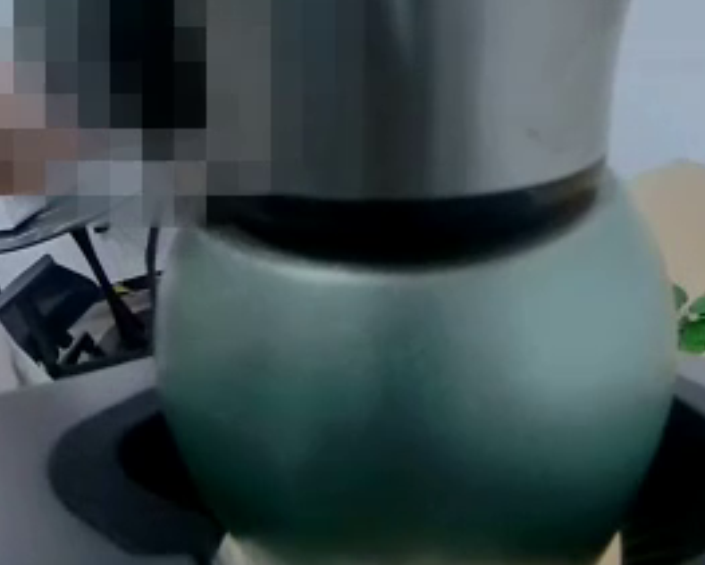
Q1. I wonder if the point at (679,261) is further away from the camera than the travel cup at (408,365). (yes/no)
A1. yes

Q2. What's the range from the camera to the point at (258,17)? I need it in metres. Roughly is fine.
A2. 0.06 metres

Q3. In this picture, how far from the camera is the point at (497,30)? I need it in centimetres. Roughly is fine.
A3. 6 centimetres

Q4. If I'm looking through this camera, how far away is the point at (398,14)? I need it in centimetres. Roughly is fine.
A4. 6 centimetres

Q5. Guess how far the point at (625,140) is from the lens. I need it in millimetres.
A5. 877 millimetres

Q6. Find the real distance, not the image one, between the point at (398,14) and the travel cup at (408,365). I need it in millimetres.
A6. 59 millimetres

